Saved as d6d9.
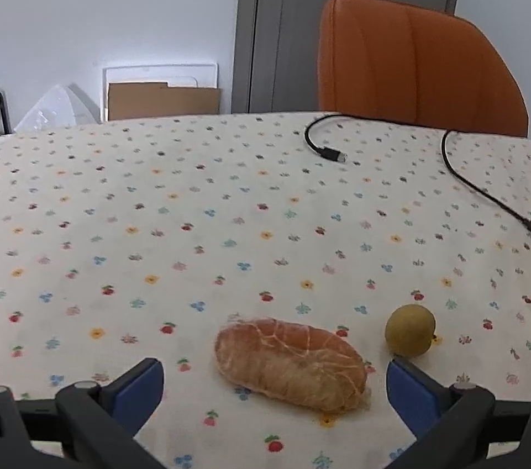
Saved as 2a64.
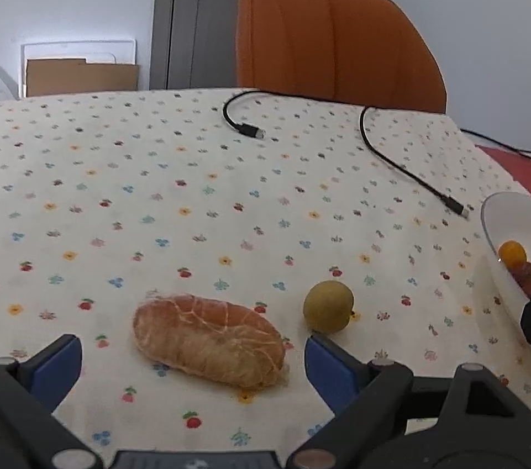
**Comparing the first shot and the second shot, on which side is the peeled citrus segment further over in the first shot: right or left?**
Right.

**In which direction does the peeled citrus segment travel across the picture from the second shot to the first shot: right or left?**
Right.

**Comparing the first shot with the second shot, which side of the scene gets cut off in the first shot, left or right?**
Right.

